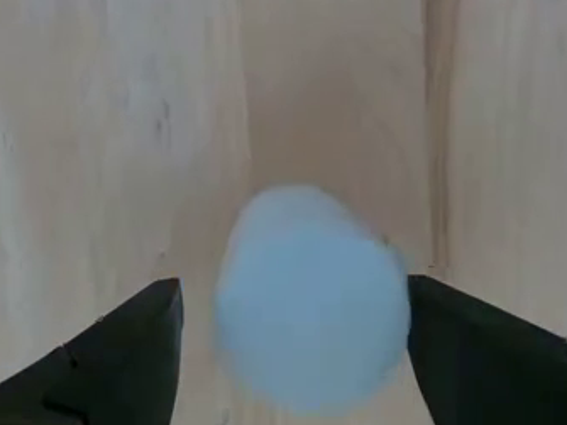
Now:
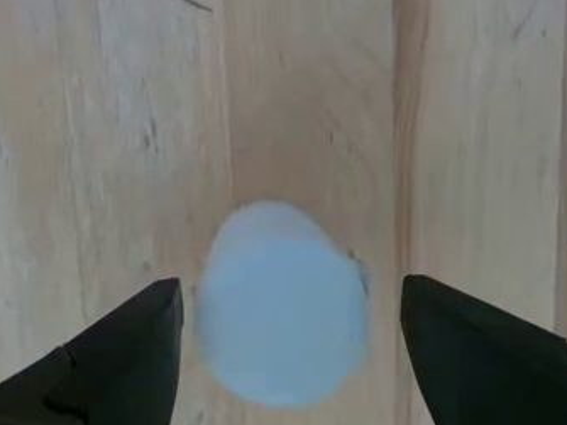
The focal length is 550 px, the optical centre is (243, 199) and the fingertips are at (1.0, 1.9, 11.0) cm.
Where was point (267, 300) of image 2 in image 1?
[296, 292]
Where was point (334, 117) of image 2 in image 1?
[360, 93]
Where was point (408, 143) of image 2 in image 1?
[442, 117]
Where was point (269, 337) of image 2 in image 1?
[300, 333]
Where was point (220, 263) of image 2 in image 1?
[240, 254]
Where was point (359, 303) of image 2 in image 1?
[394, 296]
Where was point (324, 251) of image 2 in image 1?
[353, 239]
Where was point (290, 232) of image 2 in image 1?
[314, 219]
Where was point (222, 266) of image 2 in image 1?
[241, 258]
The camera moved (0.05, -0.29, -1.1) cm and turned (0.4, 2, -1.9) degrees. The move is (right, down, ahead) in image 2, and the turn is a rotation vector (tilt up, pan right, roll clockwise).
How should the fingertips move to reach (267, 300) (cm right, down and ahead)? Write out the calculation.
Same point in image 1: (296, 292)
Lens distortion: small
With the camera's turn undone = (296, 292) rotated by (-0.4, -2, 1.9) degrees = (274, 297)
Shift in x = 274 − 267 = 7 px, too small to triangulate
Estimated depth ≈ 9.7 cm
Right of the camera = (x − centre x) × depth ÷ focal length = (267 − 243) × 9.7 ÷ 550 = 0.4 cm
Down from the camera = (y − centre y) × depth ÷ focal length = (300 − 199) × 9.7 ÷ 550 = 1.8 cm
From the fingertips = (right, down, depth) − fingertips = (0.4, 1.8, 9.7) − (1.0, 1.9, 11.0) = (-0.6, -0.1, -1.3) cm
Is that point where the fingertips would close? yes
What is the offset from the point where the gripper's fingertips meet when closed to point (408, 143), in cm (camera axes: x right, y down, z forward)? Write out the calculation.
Same point in image 1: (442, 117)
Lens distortion: small
With the camera's turn undone = (442, 117) rotated by (-0.4, -2, 1.9) degrees = (423, 128)
Shift in x = 423 − 408 = 15 px
Pixels from centre = 423 − 243 = 180 px
Depth = (focal length × move right − pixels from centre × move ahead) ÷ shift = (550 × 0.05 − 180 × (-1.1)) ÷ 15 = (27.5 − (-198)) ÷ 15 = 225.5 ÷ 15 = 15.0 cm
Right of the camera = (x − centre x) × depth ÷ focal length = (408 − 243) × 15.0 ÷ 550 = 4.5 cm
Down from the camera = (y − centre y) × depth ÷ focal length = (143 − 199) × 15.0 ÷ 550 = -1.5 cm
From the fingertips = (right, down, depth) − fingertips = (4.5, -1.5, 15.0) − (1.0, 1.9, 11.0) = (3.5, -3.4, 4.0) cm
Is that point where the fingertips would close? no
